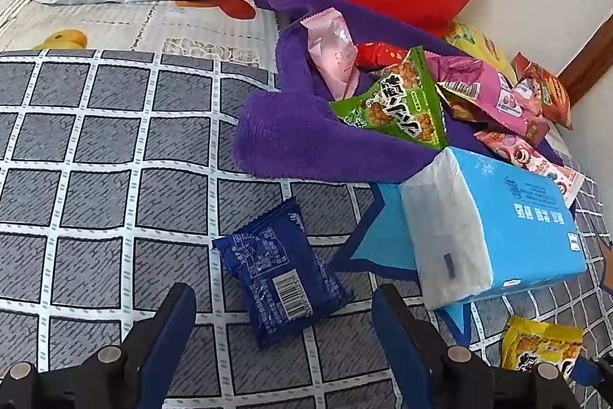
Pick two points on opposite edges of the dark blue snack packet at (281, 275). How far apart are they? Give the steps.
Physical size ≈ 5.8 cm
Endpoints: (251, 221), (309, 325)
Size in the image = √((309 - 251)² + (325 - 221)²) = 119 px
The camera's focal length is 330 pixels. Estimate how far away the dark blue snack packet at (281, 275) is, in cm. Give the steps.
Depth = focal length × physical size / size in the image = 330 × 5.8 / 119 = 16.1 cm
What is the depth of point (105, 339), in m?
0.120
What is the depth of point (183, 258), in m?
0.153
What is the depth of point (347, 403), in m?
0.139
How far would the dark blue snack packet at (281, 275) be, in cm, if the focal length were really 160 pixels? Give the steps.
Depth = focal length × physical size / size in the image = 160 × 5.8 / 119 = 7.8 cm
